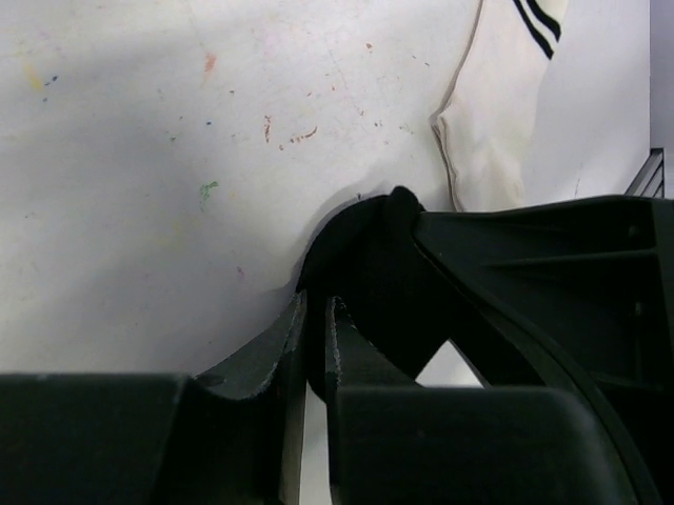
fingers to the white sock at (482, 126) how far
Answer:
14.1 cm
